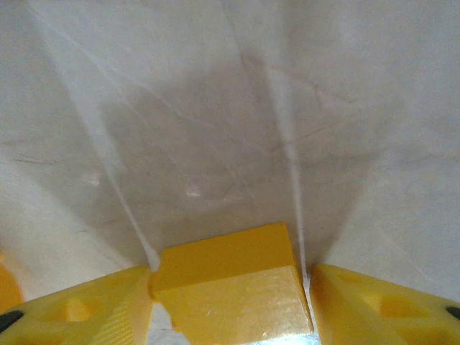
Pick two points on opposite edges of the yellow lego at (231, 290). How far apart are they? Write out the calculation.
Real span ~ 3.8 cm
Opposite edges: (165, 306), (298, 276)
Apparent span = sqrt((298 - 165)**2 + (306 - 276)**2) = 136 px
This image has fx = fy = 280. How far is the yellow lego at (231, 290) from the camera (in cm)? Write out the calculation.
Depth = focal length * real span / apparent span = 280 * 3.8 / 136 = 7.8 cm
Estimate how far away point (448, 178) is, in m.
0.07
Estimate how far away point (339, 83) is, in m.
0.06
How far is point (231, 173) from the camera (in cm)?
7.3
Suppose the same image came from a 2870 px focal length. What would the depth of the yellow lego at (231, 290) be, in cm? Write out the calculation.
Depth = focal length * real span / apparent span = 2870 * 3.8 / 136 = 80.2 cm
